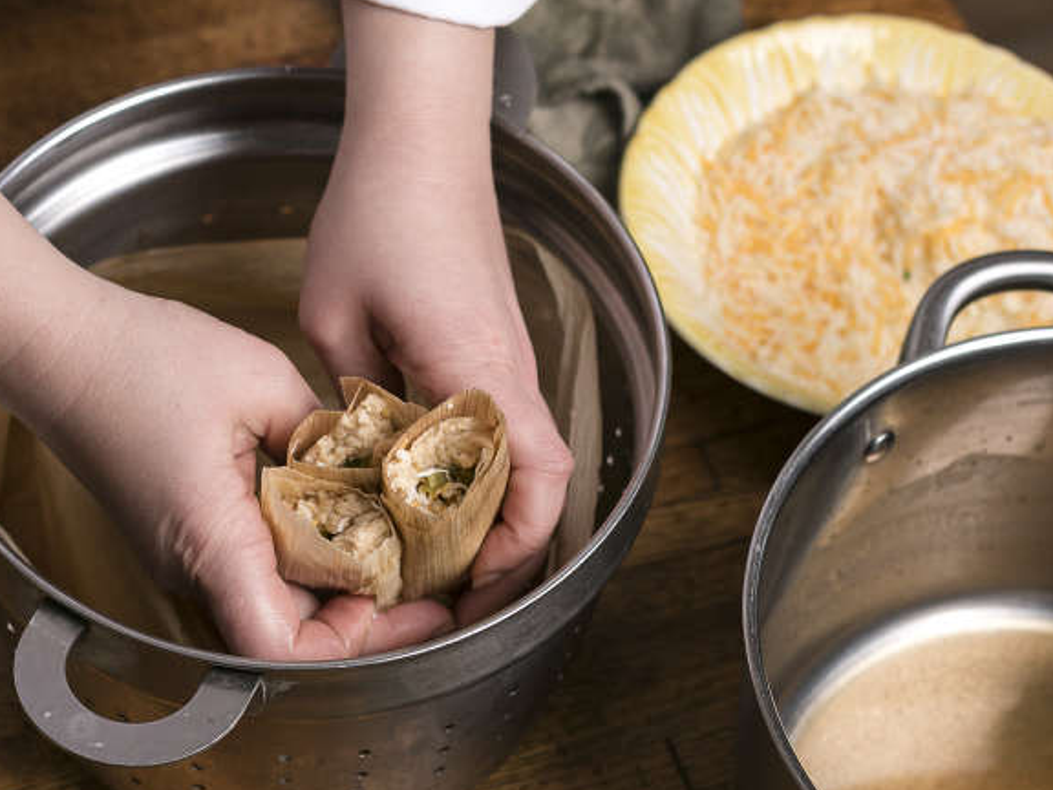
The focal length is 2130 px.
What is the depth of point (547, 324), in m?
0.89
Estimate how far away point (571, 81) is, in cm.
100.9
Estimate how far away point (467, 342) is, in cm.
77.3
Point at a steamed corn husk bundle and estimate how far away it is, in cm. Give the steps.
Position in the image: (446, 489)
Edges: (419, 597), (470, 390)
Apparent size = sqrt((470 - 419)**2 + (597 - 390)**2) = 213 px
Physical size ~ 7.5 cm
Distance from the camera = focal length * physical size / apparent size = 2130 * 7.5 / 213 = 75.0 cm
